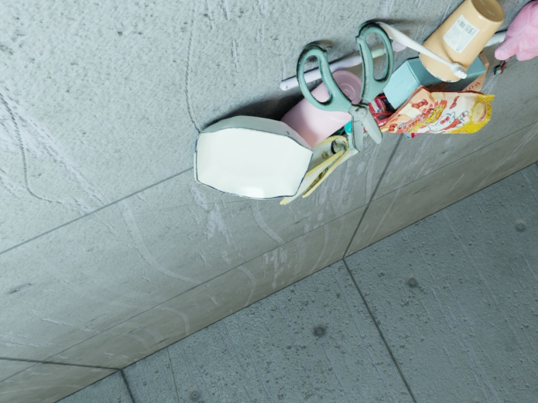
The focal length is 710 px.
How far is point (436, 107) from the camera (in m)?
1.123
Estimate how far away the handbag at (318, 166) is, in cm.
126.6
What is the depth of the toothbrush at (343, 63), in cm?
96.6
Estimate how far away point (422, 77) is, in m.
1.144
